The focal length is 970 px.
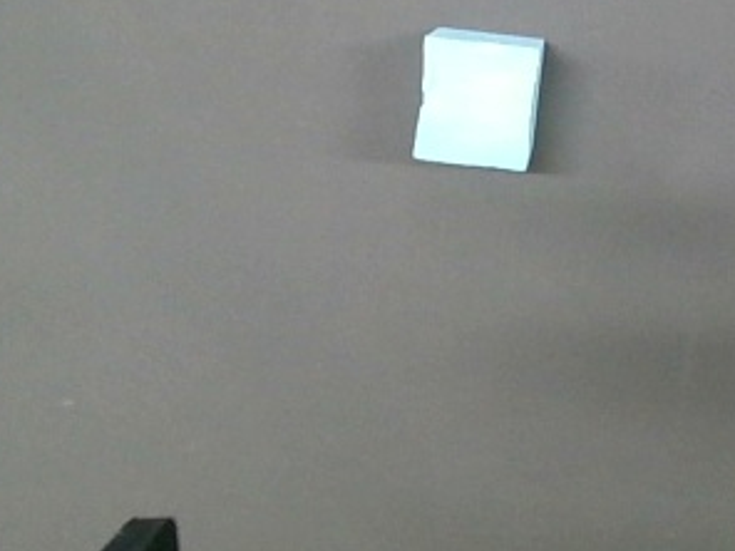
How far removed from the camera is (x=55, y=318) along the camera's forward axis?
0.627 metres

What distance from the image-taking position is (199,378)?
0.621m

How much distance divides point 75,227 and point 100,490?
6.93 inches

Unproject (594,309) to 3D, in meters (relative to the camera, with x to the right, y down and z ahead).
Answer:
(0.133, 0.020, 0.554)

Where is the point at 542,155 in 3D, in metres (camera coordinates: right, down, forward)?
(0.099, -0.068, 0.531)

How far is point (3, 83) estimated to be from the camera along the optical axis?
58.4cm

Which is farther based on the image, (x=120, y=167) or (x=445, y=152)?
(x=120, y=167)

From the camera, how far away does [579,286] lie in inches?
21.71

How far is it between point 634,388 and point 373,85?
0.771 ft

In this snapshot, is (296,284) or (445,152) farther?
(296,284)

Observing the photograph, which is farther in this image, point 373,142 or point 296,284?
point 296,284

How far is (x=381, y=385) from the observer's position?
23.53 inches

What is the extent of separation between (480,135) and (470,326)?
0.144 meters

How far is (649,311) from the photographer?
21.55 inches

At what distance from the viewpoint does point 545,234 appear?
0.546 meters

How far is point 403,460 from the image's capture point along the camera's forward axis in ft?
2.005

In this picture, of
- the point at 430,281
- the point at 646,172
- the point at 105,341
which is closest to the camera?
the point at 646,172

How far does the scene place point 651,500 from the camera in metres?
0.586

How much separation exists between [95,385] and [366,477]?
0.582 feet

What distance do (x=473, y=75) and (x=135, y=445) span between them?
334 mm

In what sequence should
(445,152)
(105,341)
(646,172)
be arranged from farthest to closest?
(105,341), (646,172), (445,152)

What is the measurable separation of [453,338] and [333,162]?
126 mm

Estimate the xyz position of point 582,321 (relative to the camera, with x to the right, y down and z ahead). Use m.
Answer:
(0.127, 0.027, 0.558)
